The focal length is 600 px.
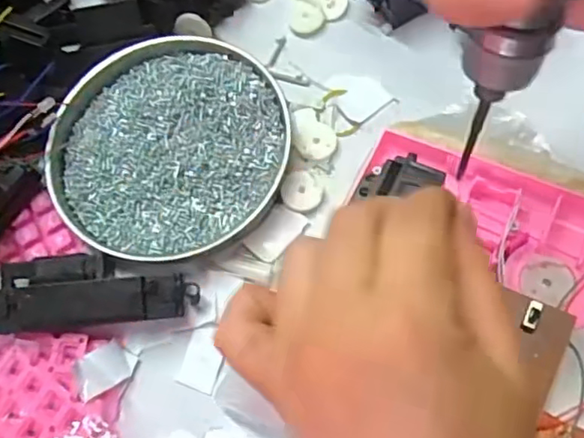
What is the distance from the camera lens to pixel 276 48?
1.217 ft

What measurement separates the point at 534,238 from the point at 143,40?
0.246 m

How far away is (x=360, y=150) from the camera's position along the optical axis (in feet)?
1.120

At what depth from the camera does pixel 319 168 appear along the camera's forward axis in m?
0.342

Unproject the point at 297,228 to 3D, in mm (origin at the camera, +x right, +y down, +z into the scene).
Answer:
(3, 5, 328)

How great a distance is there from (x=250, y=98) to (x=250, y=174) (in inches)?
1.74

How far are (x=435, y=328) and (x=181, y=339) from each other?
180 millimetres

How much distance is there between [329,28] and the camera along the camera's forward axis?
1.228ft

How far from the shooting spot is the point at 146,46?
357 millimetres

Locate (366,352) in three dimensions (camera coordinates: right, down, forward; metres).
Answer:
(0.021, 0.037, 0.166)

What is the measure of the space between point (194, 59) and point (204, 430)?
209 millimetres

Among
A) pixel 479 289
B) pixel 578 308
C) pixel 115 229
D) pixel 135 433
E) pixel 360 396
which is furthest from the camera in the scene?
pixel 115 229

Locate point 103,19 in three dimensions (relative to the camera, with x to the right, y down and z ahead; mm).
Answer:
(-114, -120, 362)

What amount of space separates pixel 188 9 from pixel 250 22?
0.135 ft

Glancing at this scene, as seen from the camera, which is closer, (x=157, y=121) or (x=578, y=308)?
(x=578, y=308)

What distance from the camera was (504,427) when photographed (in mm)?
175

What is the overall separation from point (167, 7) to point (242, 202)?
0.128 m

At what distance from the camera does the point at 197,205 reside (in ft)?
1.106

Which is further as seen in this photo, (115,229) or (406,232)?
(115,229)

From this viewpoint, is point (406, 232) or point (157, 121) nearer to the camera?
point (406, 232)

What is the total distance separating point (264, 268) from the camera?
1.054 ft

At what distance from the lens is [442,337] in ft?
0.542

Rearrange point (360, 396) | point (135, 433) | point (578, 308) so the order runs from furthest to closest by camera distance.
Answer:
point (135, 433)
point (578, 308)
point (360, 396)
